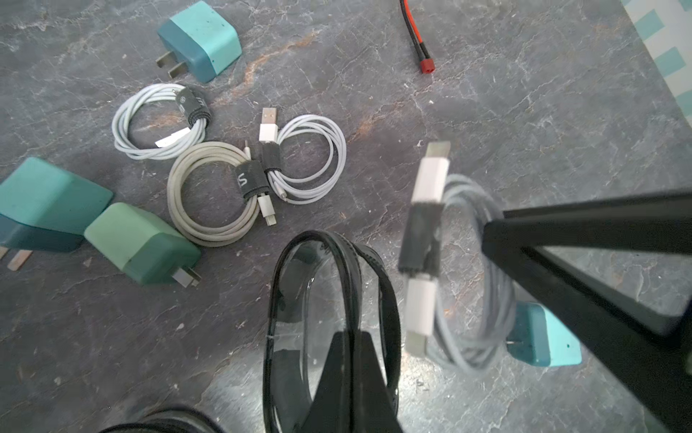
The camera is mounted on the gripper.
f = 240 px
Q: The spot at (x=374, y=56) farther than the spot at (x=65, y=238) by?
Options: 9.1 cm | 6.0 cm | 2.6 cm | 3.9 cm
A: 9.1 cm
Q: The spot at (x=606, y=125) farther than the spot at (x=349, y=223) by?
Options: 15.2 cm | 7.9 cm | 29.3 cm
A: 7.9 cm
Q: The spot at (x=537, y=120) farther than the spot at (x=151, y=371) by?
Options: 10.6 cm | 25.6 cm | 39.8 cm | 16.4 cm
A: 10.6 cm
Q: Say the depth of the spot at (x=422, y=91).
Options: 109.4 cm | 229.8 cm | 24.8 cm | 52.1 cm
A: 24.8 cm
